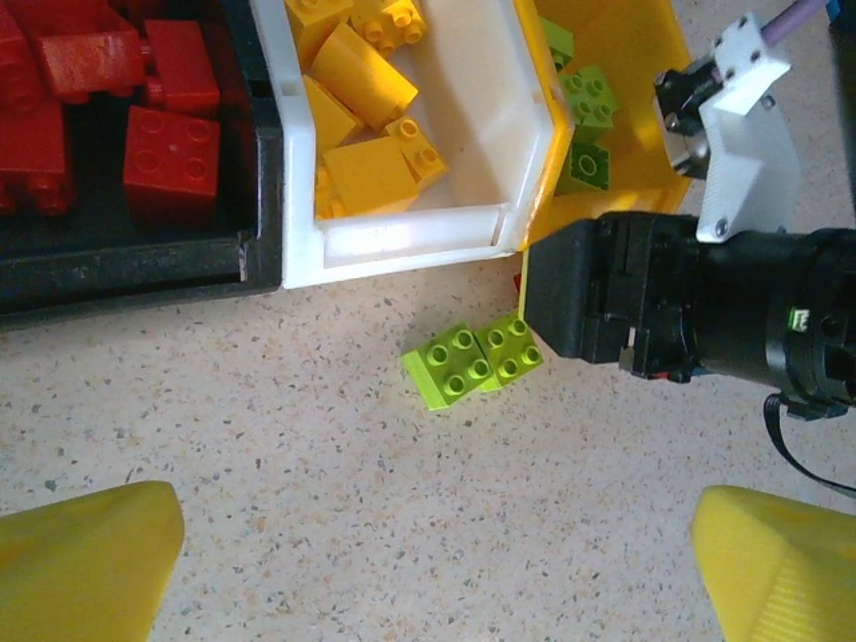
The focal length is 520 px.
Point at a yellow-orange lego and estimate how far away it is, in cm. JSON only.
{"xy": [349, 67], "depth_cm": 24.7}
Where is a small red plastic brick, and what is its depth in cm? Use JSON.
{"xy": [174, 147], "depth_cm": 19.3}
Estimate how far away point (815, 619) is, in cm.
6.5
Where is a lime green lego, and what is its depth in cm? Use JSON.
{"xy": [447, 368], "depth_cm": 24.7}
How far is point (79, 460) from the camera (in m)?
0.19
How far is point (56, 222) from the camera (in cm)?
20.5
